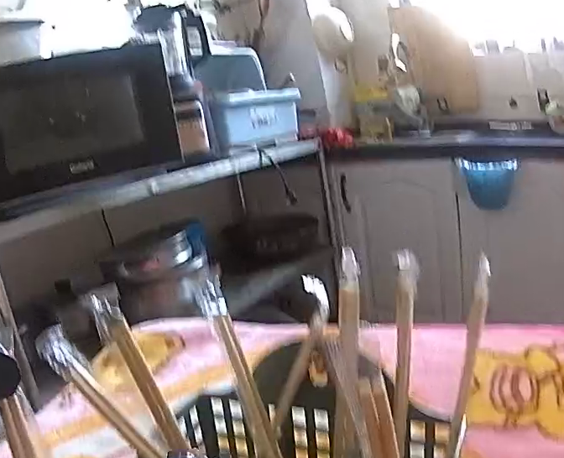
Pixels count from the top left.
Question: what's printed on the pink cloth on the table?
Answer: yellow cartoon-like figures

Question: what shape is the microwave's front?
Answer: rectangular

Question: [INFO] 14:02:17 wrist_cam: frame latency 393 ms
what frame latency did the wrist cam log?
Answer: The wrist cam logged a frame latency of 393 ms.

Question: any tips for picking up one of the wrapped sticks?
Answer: Grip a single stick around its bare shaft below the wrapped tip and lift it straight up slowly so the others aren't dragged along.

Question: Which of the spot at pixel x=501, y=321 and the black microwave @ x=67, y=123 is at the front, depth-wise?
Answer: the black microwave @ x=67, y=123

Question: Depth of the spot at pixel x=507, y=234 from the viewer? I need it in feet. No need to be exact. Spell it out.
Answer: five feet

